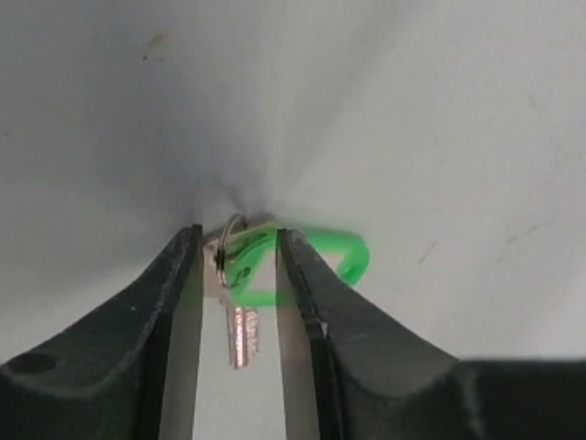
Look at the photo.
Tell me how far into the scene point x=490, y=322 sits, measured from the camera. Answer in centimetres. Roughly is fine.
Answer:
27 cm
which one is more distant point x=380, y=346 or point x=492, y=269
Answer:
Point x=492, y=269
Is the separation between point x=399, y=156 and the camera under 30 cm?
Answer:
Yes
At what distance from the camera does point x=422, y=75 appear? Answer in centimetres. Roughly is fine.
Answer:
17 cm
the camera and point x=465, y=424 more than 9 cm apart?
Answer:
No
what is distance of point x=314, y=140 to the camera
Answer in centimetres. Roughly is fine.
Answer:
16 cm
